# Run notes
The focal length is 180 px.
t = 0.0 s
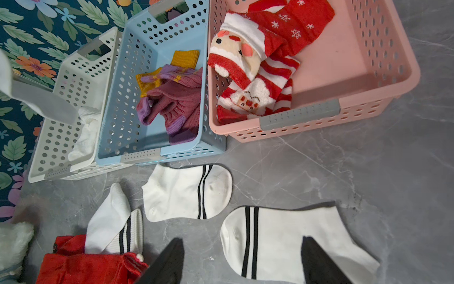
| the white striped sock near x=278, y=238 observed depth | 23 cm. |
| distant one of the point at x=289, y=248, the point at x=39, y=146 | The point at x=39, y=146. |
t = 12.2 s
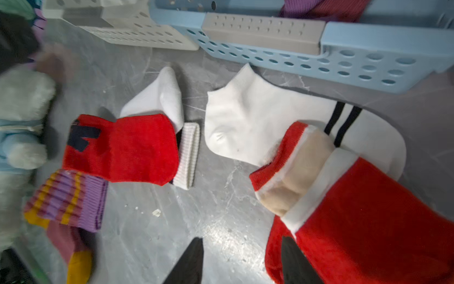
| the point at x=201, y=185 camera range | 21 cm. |
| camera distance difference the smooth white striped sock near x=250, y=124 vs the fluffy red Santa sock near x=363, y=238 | 8 cm. |
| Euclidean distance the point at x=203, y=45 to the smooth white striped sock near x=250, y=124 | 9 cm. |
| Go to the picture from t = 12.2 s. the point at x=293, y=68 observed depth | 16 cm. |
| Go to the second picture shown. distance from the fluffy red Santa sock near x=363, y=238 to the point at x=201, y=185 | 15 cm. |
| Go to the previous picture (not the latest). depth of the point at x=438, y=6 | 23 cm. |
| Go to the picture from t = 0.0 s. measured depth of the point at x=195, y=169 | 32 cm. |
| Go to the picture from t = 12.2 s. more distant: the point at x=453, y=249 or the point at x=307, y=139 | The point at x=307, y=139. |
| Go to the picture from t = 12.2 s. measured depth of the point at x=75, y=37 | 39 cm. |
